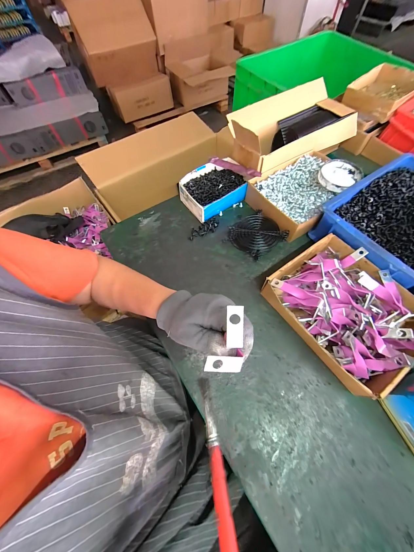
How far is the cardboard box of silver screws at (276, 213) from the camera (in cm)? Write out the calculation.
Edge pixels: (289, 160), (289, 241)
Real span ≈ 19.0 cm
Apparent span = 241 - 160 = 81 px
Focal length ≈ 200 px
Distance from the camera = focal length × real span / apparent span = 200 × 19.0 / 81 = 46.9 cm
